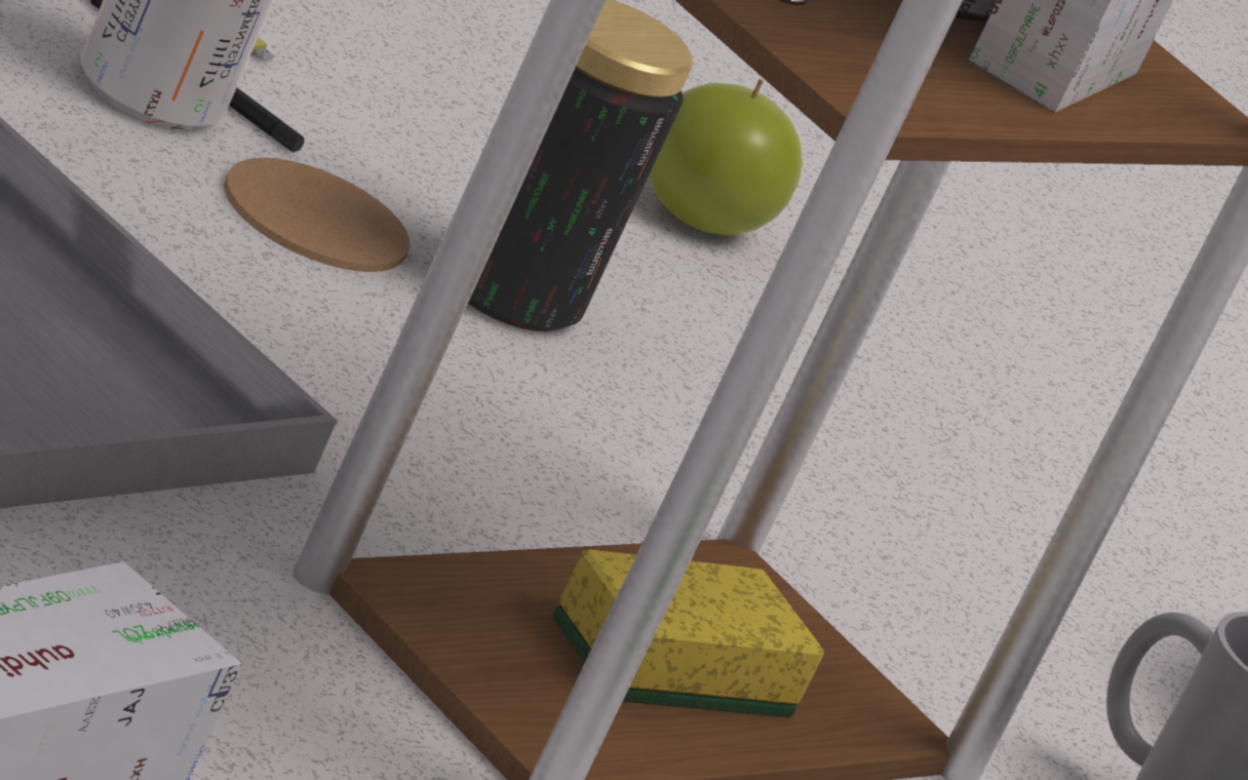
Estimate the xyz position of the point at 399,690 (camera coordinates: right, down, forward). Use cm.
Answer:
(-8.8, 11.8, 224.9)

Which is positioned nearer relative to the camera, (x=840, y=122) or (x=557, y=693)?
(x=840, y=122)

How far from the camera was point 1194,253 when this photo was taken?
9.836 feet

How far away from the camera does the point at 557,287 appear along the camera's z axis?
256.8cm

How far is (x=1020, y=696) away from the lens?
7.734ft

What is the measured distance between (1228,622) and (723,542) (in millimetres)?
226

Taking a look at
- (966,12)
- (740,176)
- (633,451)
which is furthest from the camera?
(740,176)

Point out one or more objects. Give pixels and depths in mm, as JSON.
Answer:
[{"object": "jar", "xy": [586, 173], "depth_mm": 2540}, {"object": "mug", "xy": [1201, 709], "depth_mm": 2352}]

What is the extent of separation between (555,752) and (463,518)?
0.23m

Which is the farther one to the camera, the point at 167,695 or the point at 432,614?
the point at 432,614

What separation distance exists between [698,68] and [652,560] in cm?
81.9

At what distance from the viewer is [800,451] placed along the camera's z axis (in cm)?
243.8

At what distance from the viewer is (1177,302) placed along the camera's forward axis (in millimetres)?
2282

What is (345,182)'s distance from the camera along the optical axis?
2.63 meters

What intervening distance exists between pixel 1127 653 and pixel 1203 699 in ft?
0.20

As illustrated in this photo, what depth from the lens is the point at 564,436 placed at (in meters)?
2.50

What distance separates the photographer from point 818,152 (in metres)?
2.91

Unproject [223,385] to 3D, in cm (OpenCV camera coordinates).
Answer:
(-16.7, -0.2, 240.3)
